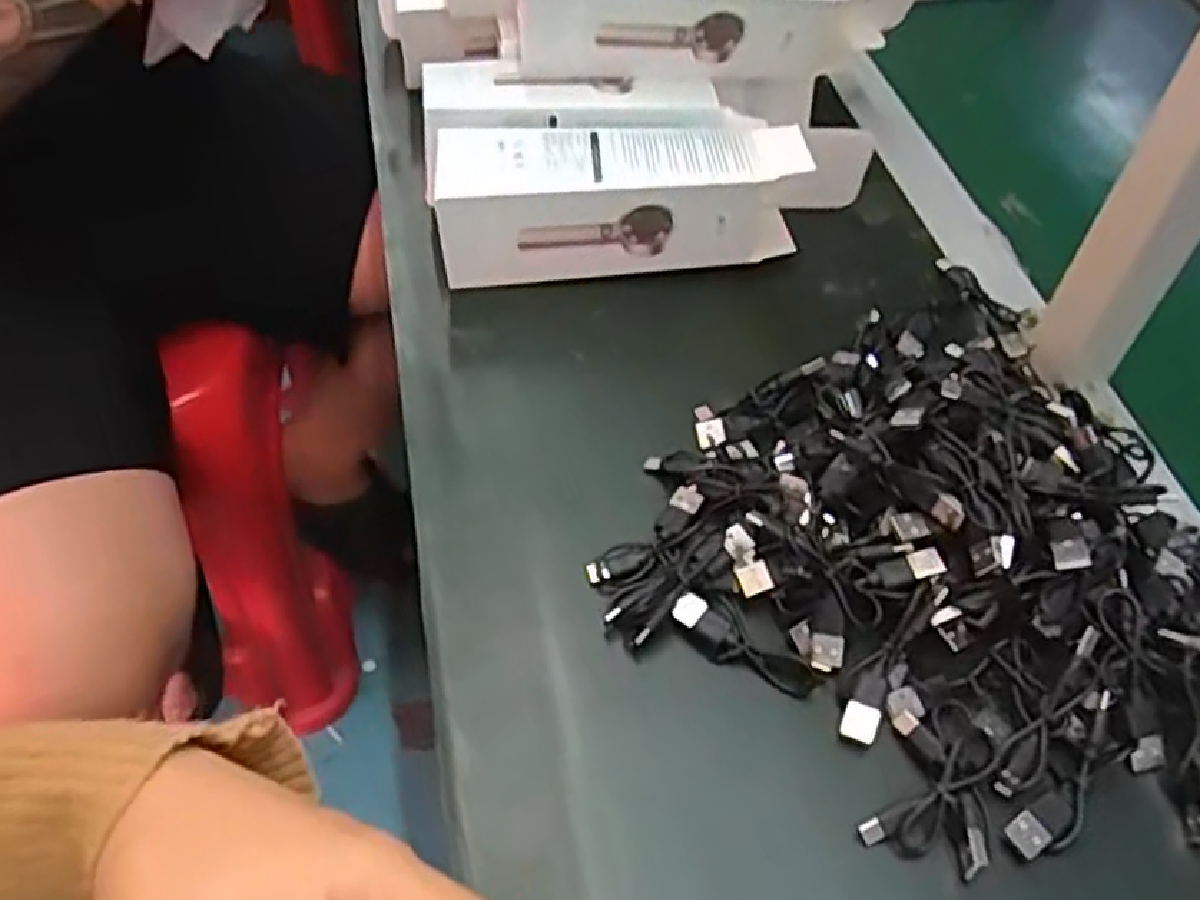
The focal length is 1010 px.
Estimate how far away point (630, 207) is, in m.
0.512
